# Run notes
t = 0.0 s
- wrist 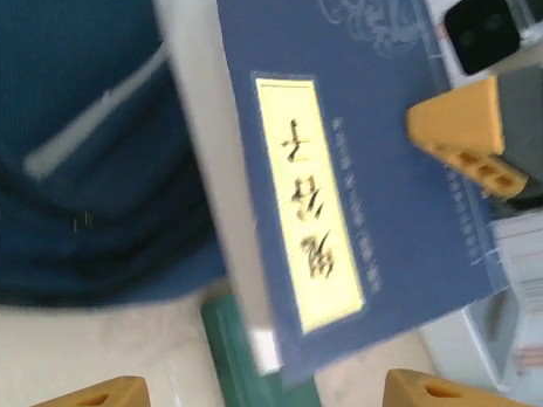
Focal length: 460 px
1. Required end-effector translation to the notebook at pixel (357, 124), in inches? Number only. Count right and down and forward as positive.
2, -1, 5
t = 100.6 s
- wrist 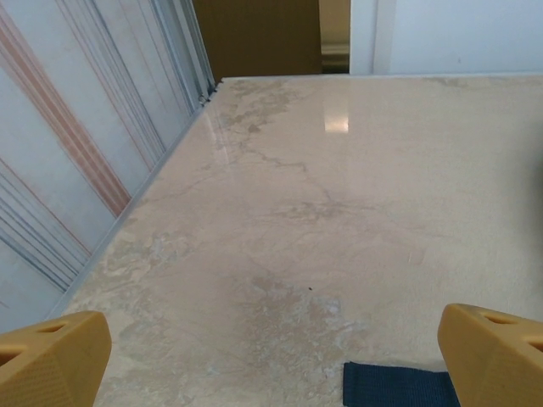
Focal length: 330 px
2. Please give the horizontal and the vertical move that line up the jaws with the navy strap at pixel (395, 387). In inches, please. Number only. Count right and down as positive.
3, 5
